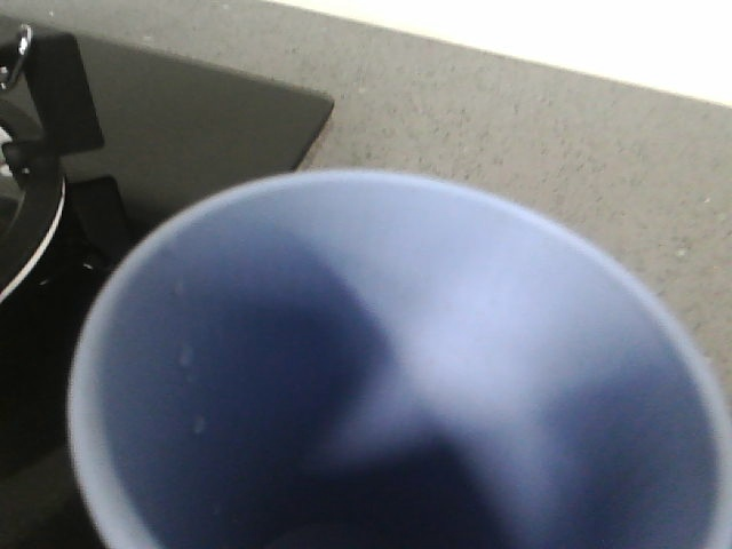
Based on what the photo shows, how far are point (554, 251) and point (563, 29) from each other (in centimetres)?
32.7

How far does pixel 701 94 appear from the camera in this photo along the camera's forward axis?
376 mm

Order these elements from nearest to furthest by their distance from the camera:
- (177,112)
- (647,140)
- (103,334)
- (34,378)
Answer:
(103,334) < (34,378) < (177,112) < (647,140)

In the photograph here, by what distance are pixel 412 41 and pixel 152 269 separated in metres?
0.34

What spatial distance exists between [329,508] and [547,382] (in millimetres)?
72

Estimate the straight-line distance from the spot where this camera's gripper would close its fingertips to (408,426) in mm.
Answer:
13

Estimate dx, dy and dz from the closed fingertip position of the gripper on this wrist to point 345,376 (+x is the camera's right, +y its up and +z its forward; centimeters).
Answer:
(-0.6, 0.7, 0.6)

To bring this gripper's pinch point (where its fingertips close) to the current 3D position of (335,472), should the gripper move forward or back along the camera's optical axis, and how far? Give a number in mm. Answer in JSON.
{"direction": "forward", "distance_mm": 20}

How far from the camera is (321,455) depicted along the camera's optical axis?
0.13 metres

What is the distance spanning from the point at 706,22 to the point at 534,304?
0.34 meters

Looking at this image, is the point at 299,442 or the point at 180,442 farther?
the point at 299,442

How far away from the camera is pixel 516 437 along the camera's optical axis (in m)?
0.11

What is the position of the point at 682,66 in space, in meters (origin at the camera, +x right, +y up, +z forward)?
(0.203, 0.127, 0.367)

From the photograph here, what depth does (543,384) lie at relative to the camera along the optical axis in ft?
0.34

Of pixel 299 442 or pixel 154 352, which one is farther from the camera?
pixel 299 442

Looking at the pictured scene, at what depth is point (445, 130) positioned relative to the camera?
1.028ft

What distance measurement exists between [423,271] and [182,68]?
0.877 ft

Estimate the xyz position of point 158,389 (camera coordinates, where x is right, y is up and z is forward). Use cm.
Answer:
(-3.3, -2.0, 8.8)

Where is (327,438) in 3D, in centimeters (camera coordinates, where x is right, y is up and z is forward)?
(-1.0, -4.1, 13.1)

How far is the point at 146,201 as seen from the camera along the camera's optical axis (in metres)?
0.24

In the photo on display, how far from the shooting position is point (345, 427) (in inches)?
5.14

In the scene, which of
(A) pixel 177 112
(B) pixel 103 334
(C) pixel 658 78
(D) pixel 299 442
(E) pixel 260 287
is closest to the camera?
(B) pixel 103 334

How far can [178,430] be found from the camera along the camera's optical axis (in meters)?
0.09

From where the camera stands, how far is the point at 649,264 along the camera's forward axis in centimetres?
25.6

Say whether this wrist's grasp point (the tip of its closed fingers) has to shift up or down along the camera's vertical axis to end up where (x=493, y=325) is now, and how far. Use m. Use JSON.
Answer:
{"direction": "up", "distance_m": 0.020}

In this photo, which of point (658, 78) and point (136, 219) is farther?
point (658, 78)

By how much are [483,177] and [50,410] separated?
0.698 ft
